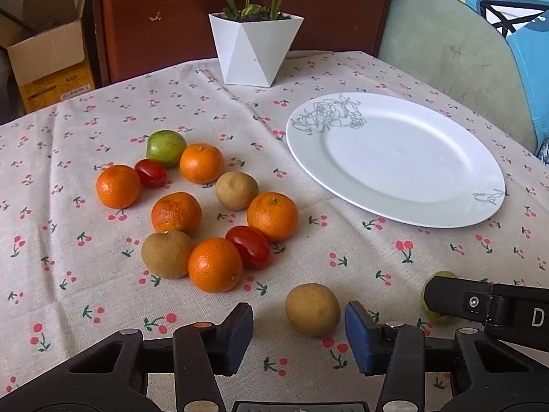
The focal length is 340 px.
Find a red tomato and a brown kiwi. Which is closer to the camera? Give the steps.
Red tomato: at (250, 246), depth: about 19.0 cm
Brown kiwi: at (312, 309), depth: about 16.1 cm
Compare the depths: 16.1 < 19.0
Answer: brown kiwi
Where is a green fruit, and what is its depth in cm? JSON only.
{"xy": [166, 148], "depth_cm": 23.4}
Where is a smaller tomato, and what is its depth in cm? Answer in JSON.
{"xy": [150, 173], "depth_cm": 22.8}
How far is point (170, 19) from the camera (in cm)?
33.5
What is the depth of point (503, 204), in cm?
27.7
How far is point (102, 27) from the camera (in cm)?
29.8
